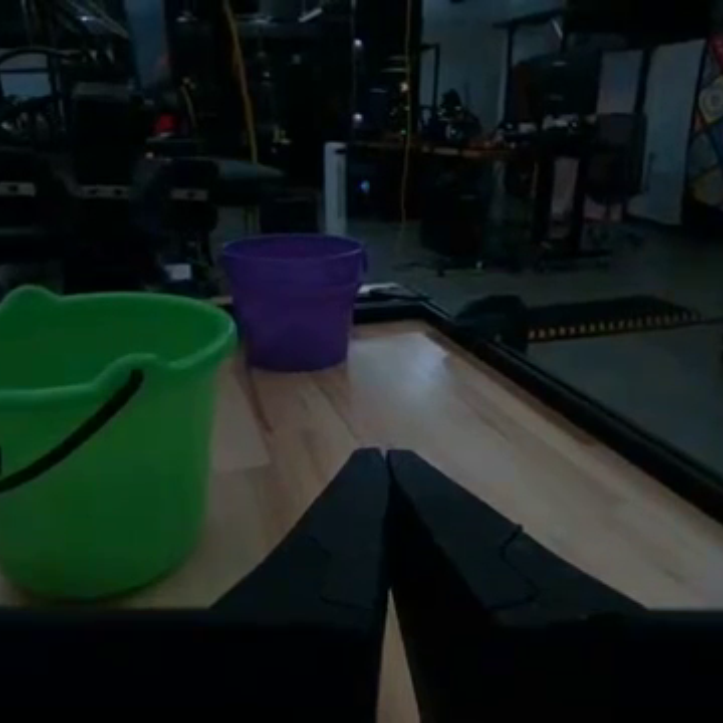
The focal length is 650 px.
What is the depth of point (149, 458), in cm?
31.1
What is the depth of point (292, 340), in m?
0.636
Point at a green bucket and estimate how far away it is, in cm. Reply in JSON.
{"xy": [95, 468], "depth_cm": 29.8}
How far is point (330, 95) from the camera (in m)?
5.272
